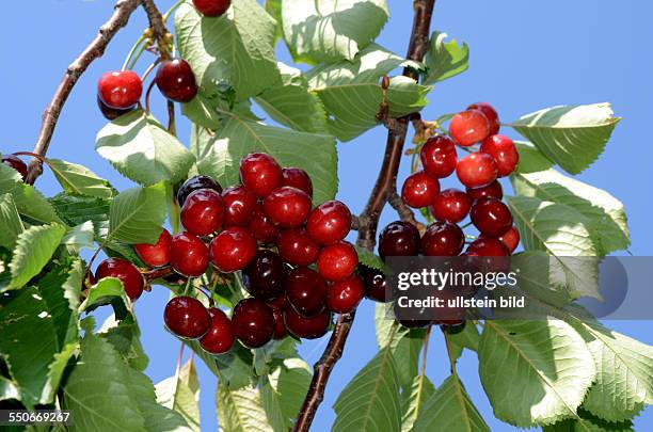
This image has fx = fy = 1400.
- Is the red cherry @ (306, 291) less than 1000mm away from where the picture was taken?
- Yes.
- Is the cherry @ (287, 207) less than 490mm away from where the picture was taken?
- No.
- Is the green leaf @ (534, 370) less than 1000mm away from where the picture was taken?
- Yes.
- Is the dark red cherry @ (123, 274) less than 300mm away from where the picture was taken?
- No.
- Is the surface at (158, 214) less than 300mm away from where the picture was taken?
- No.
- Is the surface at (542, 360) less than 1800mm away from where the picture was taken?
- Yes.
